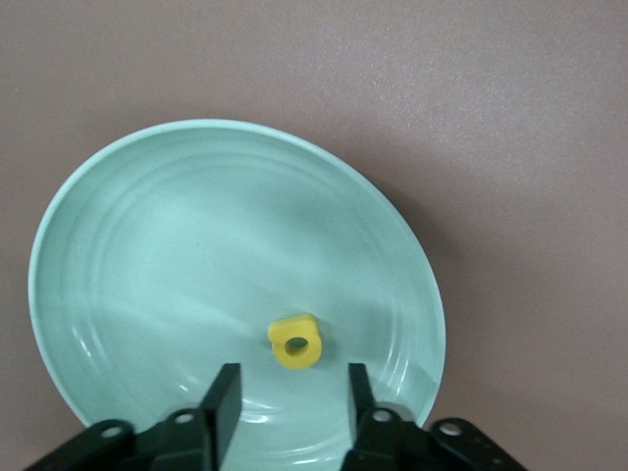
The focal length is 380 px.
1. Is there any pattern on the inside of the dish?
It has faint circular rings and a glossy finish, with no printed design.
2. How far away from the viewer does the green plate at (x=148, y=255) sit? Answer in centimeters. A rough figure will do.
19cm
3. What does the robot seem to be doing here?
Picking up or placing a small object
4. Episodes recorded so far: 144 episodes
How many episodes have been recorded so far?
So far, 144 episodes have been recorded.
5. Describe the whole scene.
A pale green, shiny plate sits on a plain brownish surface, with a small yellow piece that has a round hole resting on it. Two black gripper fingers reach in from the bottom of the view.
